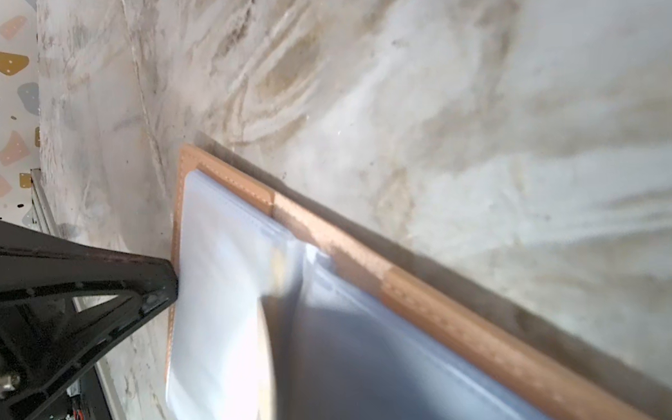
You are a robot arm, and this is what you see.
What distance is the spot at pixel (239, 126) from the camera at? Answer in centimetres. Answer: 13.7 centimetres or so.
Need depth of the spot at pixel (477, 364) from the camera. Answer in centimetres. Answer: It's 7.9 centimetres away.
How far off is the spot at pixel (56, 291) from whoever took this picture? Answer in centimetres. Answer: Looks like 13.1 centimetres.
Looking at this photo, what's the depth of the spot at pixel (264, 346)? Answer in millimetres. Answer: 117 millimetres.
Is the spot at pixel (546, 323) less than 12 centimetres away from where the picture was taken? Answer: yep
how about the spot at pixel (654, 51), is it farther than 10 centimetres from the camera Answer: nope
